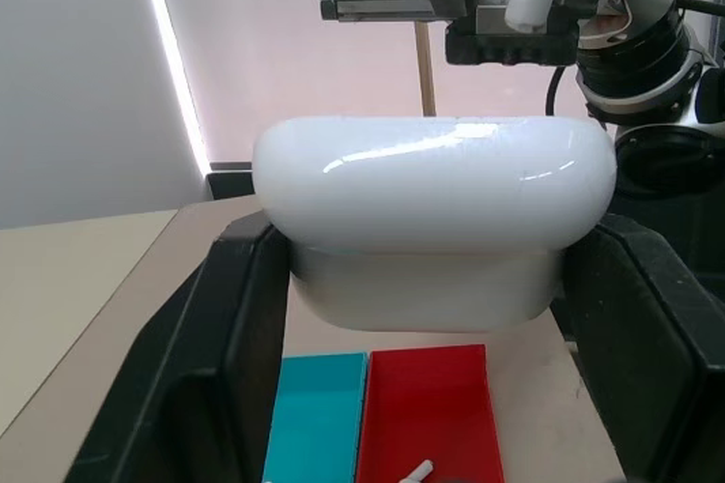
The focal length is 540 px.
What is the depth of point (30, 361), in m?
0.458
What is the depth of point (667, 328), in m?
0.062
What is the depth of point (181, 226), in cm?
69.2
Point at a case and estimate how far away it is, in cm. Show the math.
Location: (434, 211)
Edge pixels: (274, 225), (595, 225)
Size in the image = 595 - 274 = 321 px
Real size: about 4.8 cm
Distance = focal length * real size / size in the image = 540 * 4.8 / 321 = 8.1 cm
